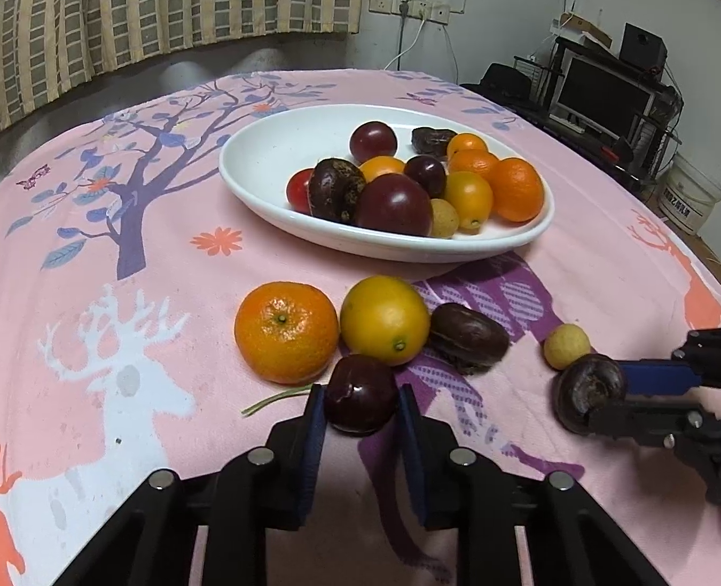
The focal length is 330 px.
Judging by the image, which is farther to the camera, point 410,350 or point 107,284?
point 107,284

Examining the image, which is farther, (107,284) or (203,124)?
(203,124)

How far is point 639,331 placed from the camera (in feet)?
0.550

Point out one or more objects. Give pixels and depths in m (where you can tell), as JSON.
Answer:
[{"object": "yellow-orange citrus", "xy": [384, 319], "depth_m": 0.121}, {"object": "dark red cherry", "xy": [360, 392], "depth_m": 0.109}, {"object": "white oval dish", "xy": [263, 159], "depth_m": 0.249}, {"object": "tangerine", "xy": [286, 330], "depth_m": 0.119}, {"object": "monitor", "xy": [604, 99]}, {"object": "dark brown wrinkled fruit", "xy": [468, 339], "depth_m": 0.126}]

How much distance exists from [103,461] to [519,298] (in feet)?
0.748

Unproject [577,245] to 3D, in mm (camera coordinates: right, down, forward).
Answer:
(178, -42, 226)

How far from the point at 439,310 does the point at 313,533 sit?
10.2cm

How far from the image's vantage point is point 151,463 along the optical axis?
0.321 feet

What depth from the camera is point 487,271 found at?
190 mm

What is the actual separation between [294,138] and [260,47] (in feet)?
2.741

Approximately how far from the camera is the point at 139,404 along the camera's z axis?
114 millimetres

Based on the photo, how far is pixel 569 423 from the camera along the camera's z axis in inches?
4.67

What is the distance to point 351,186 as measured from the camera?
0.169 m

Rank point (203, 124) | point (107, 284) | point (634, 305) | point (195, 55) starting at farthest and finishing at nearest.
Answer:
point (195, 55)
point (203, 124)
point (634, 305)
point (107, 284)

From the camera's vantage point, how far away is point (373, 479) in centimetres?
10.8

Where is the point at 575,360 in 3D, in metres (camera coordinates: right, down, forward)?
(0.102, 0.030, 0.130)

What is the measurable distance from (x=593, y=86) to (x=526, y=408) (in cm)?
156.4

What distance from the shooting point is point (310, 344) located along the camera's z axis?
0.120 m
